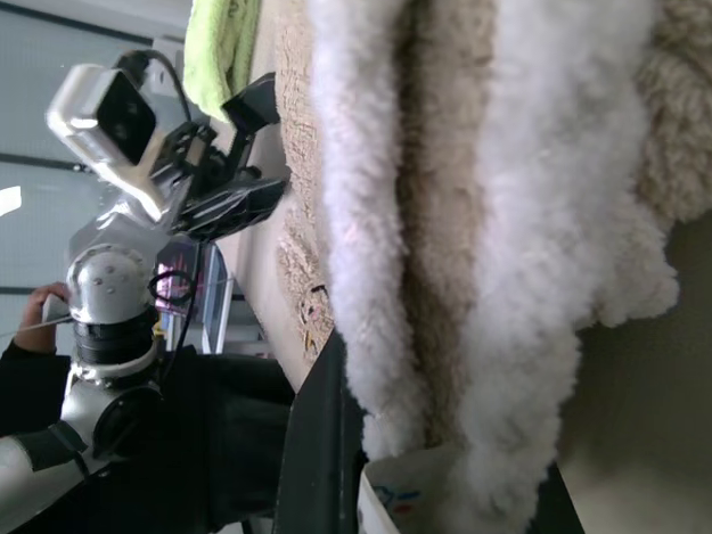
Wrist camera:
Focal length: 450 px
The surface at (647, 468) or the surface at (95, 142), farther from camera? surface at (95, 142)
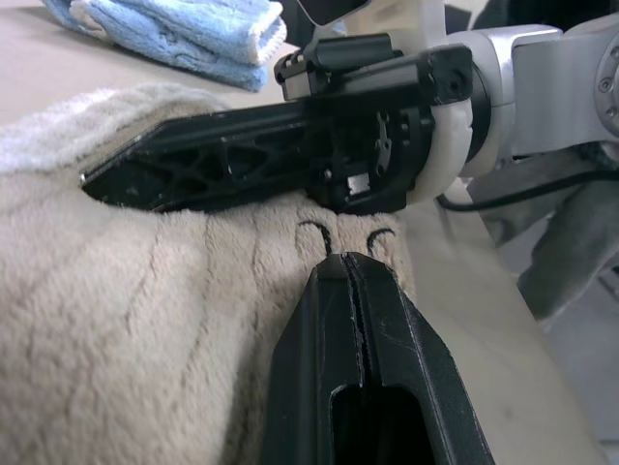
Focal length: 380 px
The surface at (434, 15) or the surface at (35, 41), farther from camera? surface at (35, 41)
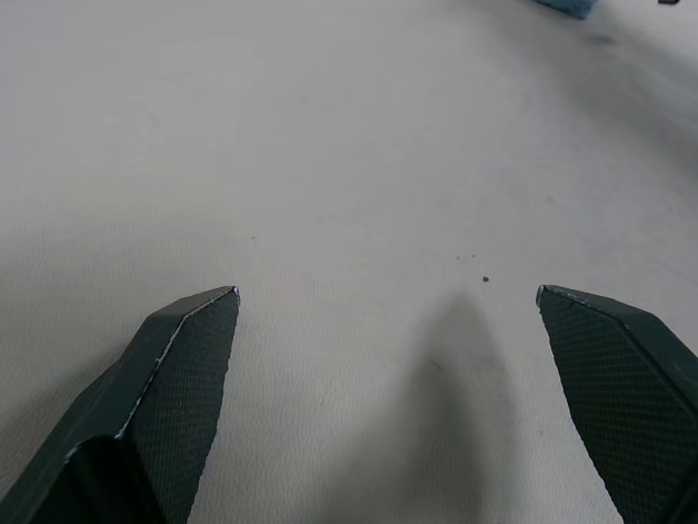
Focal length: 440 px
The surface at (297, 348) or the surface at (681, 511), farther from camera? surface at (297, 348)
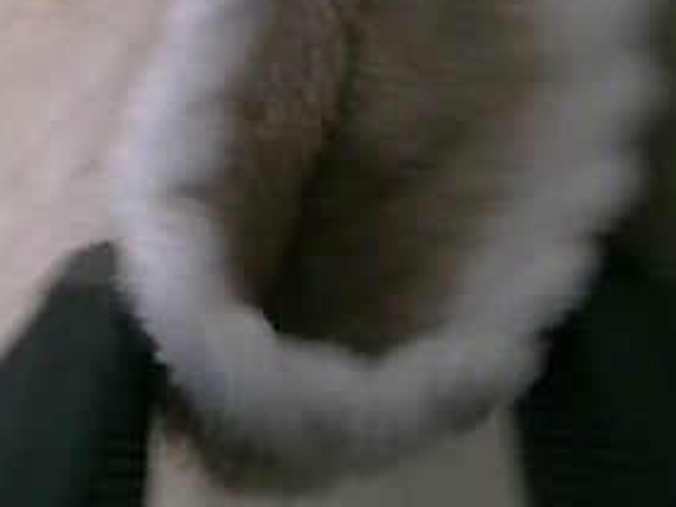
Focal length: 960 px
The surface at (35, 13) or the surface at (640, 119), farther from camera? surface at (35, 13)
